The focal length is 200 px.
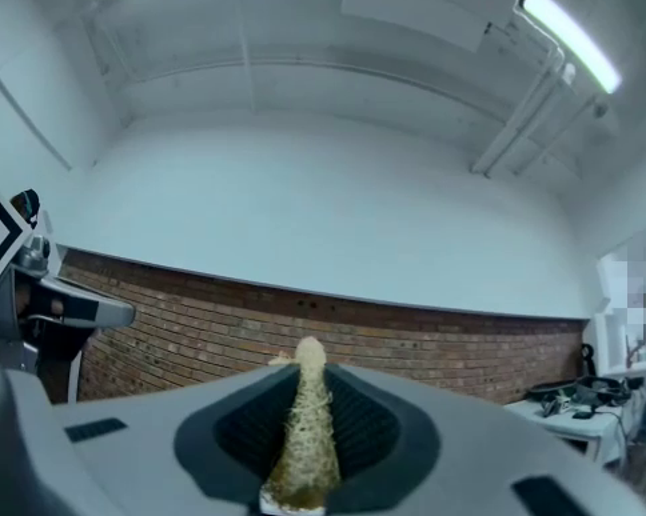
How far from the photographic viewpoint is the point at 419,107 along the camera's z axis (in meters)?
1.520

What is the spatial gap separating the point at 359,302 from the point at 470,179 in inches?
62.25

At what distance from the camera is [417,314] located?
120.6 cm

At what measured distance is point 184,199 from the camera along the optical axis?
1.208 m

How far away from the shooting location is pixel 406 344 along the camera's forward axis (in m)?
1.125

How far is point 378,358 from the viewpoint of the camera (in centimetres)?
108.1

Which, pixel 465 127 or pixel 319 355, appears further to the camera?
pixel 465 127

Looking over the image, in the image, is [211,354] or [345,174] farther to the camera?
[345,174]

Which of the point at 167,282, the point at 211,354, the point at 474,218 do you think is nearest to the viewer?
the point at 211,354

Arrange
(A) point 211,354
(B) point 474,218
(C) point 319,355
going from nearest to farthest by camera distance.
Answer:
1. (C) point 319,355
2. (A) point 211,354
3. (B) point 474,218

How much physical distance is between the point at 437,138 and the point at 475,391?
224.5 cm

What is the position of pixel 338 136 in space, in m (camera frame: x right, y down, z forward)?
(0.138, -1.039, 1.586)

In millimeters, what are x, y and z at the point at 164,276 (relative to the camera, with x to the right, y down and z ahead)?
(-1049, 119, 1124)

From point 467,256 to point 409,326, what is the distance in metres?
0.652

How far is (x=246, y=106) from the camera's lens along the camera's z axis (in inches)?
64.43

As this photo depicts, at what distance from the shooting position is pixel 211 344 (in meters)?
1.004

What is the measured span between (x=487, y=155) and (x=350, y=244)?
1.675 meters

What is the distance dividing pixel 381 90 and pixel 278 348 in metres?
2.142

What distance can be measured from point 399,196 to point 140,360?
205.4cm

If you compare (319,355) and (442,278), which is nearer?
(319,355)

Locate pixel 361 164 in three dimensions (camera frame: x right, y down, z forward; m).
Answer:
(0.296, -0.720, 1.474)

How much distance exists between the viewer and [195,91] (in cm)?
144.0

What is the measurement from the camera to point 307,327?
1.112 m
